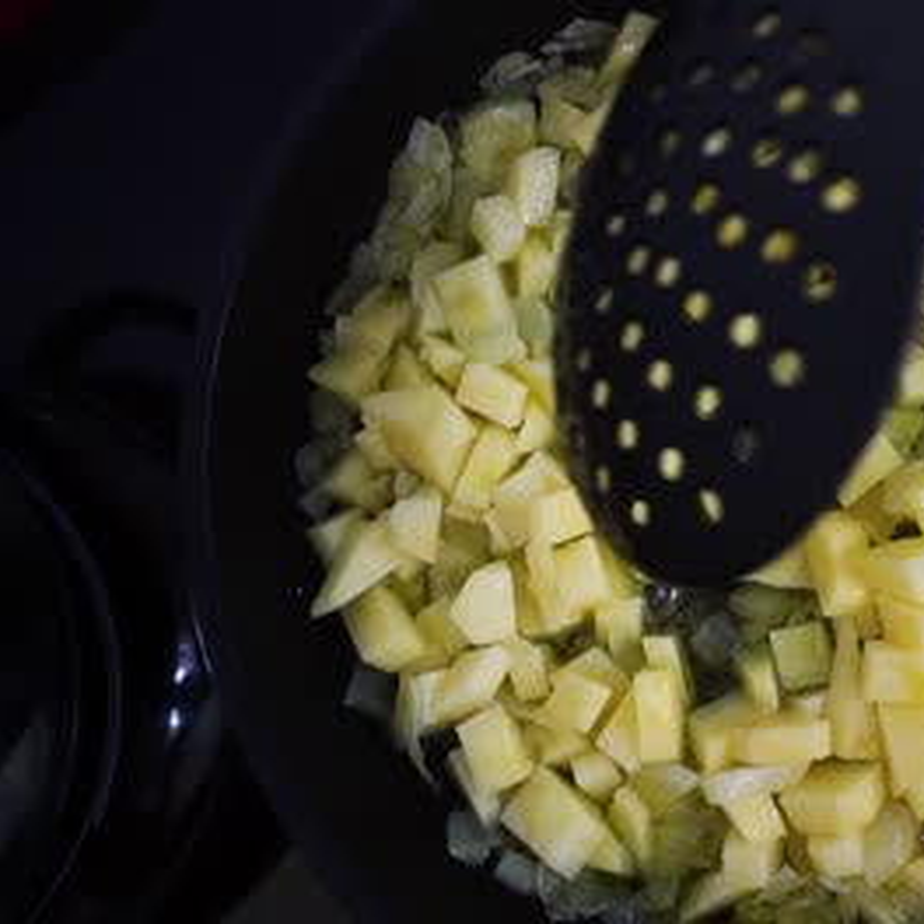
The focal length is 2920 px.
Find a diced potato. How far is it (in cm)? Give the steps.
Pixel: (421, 432)
Endpoints: (376, 393), (463, 460)
Size in pixels = √((463 − 376)² + (460 − 393)²) = 110 px
Real size ≈ 2.1 cm
Distance from the camera = focal length × real size ÷ size in pixels = 2920 × 2.1 ÷ 110 = 55.7 cm
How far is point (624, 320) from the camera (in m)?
0.46
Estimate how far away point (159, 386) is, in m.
0.62
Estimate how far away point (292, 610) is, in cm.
57.1
